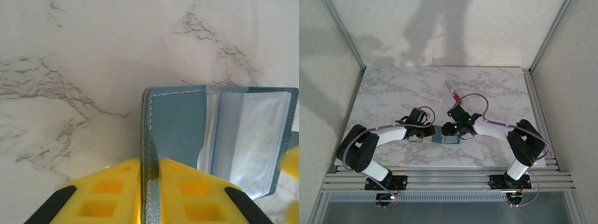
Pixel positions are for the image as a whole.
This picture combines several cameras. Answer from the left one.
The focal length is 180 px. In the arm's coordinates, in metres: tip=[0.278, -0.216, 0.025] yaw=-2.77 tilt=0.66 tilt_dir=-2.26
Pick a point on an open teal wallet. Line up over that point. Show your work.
Open teal wallet: at (177, 117)
Going straight down, the gripper lands at: (150, 168)
Offset right in the image ≈ 0.022 m
Offset up in the image ≈ 0.023 m
Image right, in the arm's axes = (cos(yaw), sin(yaw)) = (cos(-2.77), sin(-2.77)) = (-0.932, -0.363)
Image up, in the arm's axes = (-sin(yaw), cos(yaw)) = (0.363, -0.932)
Move = offset right × image right + offset up × image up = 0.022 × (-0.932, -0.363) + 0.023 × (0.363, -0.932) = (-0.012, -0.029) m
Goal = tip + move = (0.278, -0.216) + (-0.012, -0.029) = (0.266, -0.245) m
Length of the move = √((-0.012)² + (-0.029)²) = 0.031 m
Lined up already (within 0.02 m)? 0.031 ≥ 0.02, so no
